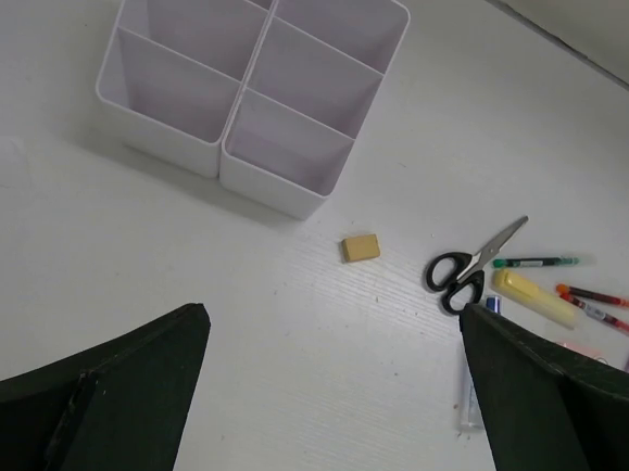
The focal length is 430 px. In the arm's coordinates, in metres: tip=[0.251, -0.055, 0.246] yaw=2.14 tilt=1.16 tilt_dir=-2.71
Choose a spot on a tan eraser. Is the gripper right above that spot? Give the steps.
Tan eraser: pixel (359, 249)
Spot straight below the gripper: (260, 348)
Offset right in the picture: about 0.086 m
Offset up in the picture: about 0.094 m
Picture right, in the arm's axes = (cos(yaw), sin(yaw)) = (cos(2.14), sin(2.14)) = (-0.539, 0.842)
Picture up, in the arm's axes = (-sin(yaw), cos(yaw)) = (-0.842, -0.539)
Move = offset right * picture right + offset up * picture up = 0.086 * (-0.539, 0.842) + 0.094 * (-0.842, -0.539) = (-0.126, 0.022) m
New position = tip + move = (0.251, -0.055) + (-0.126, 0.022) = (0.125, -0.033) m
Length of the move = sqrt((-0.126)^2 + 0.022^2) = 0.128 m
Lined up (within 0.02 m)? 0.128 >= 0.02, so no
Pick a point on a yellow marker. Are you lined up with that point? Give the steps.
Yellow marker: pixel (511, 284)
Spot straight below the gripper: (260, 348)
Offset right in the picture: about 0.255 m
Offset up in the picture: about 0.068 m
Picture right, in the arm's axes = (cos(yaw), sin(yaw)) = (cos(2.14), sin(2.14)) = (-0.539, 0.842)
Picture up, in the arm's axes = (-sin(yaw), cos(yaw)) = (-0.842, -0.539)
Move = offset right * picture right + offset up * picture up = 0.255 * (-0.539, 0.842) + 0.068 * (-0.842, -0.539) = (-0.195, 0.178) m
New position = tip + move = (0.251, -0.055) + (-0.195, 0.178) = (0.056, 0.123) m
Length of the move = sqrt((-0.195)^2 + 0.178^2) = 0.264 m
Lined up (within 0.02 m)? 0.264 >= 0.02, so no
